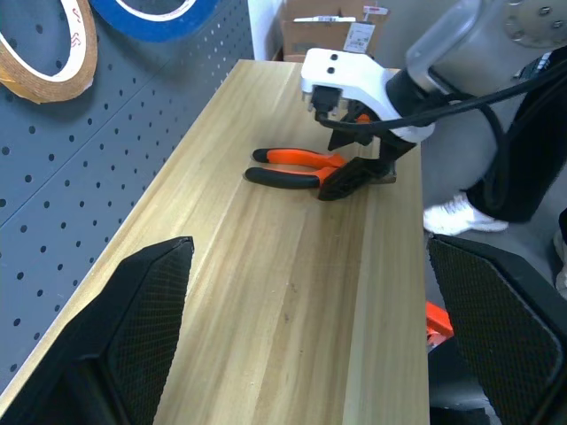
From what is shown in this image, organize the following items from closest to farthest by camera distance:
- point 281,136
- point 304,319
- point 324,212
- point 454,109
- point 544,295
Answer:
point 544,295 → point 454,109 → point 304,319 → point 324,212 → point 281,136

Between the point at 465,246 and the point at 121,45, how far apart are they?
329 mm

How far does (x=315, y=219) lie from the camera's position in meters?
0.35

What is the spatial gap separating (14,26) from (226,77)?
1.205ft

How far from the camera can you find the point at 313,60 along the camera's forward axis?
27.5 cm

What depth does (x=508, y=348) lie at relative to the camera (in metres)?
0.07

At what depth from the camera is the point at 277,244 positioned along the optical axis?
33.4 centimetres

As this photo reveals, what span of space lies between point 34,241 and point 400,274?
296 millimetres

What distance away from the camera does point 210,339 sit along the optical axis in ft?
0.91

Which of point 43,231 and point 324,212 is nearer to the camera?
point 43,231

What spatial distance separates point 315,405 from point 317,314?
0.223 ft

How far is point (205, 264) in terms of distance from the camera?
323 millimetres

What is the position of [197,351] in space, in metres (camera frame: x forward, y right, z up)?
(0.272, -0.067, -0.108)

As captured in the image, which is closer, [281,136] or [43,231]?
[43,231]

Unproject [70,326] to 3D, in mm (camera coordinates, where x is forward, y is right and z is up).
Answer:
(64, -40, -21)

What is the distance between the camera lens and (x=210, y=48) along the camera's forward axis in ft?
1.59

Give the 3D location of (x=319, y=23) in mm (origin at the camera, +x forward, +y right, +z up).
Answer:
(971, 99, 533)

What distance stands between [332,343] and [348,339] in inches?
0.53

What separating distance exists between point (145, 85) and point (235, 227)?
0.560 feet

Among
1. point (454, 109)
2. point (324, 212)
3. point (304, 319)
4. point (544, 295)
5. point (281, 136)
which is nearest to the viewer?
point (544, 295)

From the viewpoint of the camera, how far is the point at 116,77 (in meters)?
0.31

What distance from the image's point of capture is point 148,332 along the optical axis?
0.07m

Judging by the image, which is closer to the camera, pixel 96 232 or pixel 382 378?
pixel 382 378
